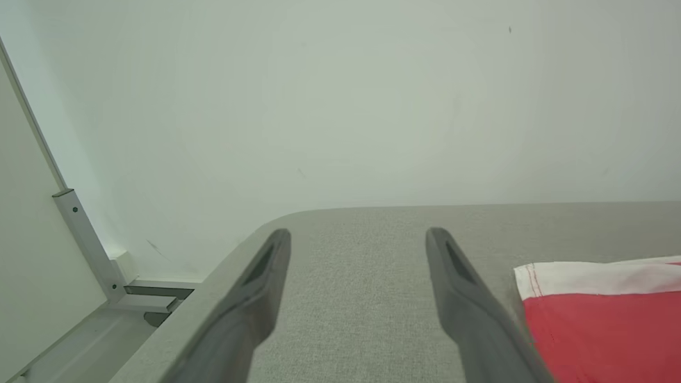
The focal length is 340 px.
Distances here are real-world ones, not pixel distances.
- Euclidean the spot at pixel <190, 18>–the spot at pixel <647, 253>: 83.7 centimetres
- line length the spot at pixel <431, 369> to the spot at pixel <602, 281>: 17.3 centimetres
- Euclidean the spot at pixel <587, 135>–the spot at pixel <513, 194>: 16.2 centimetres
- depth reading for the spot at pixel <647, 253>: 31.5 centimetres
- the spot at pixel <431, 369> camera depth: 24.1 centimetres
